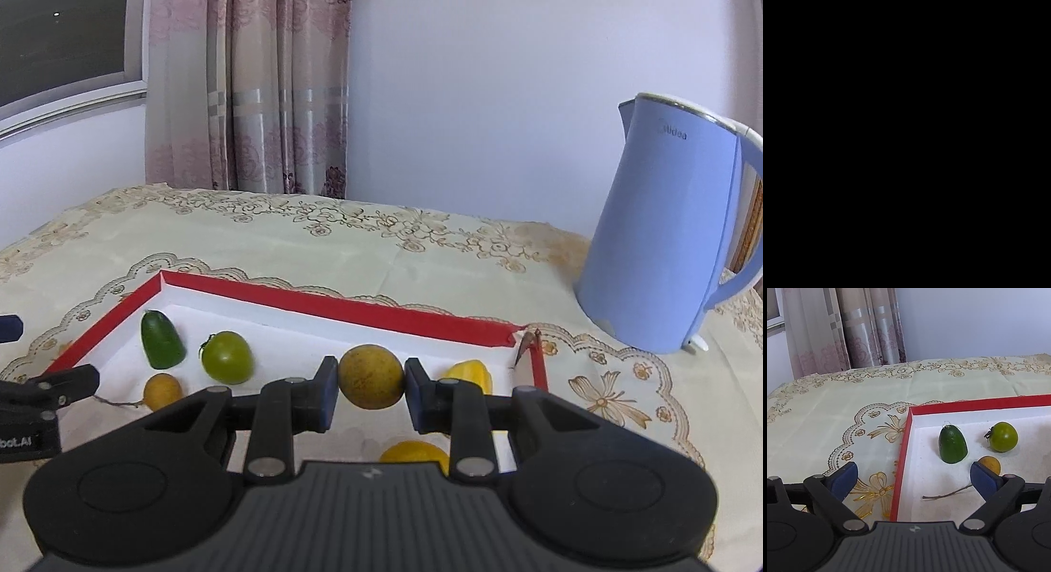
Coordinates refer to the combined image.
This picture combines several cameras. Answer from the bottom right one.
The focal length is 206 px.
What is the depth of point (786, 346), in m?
0.785
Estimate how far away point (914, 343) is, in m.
1.248
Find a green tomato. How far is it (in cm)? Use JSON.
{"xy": [1003, 437], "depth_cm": 21.7}
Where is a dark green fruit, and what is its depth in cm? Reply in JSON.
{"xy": [953, 444], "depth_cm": 22.0}
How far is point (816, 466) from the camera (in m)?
0.254
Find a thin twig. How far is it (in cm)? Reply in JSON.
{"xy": [948, 495], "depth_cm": 19.4}
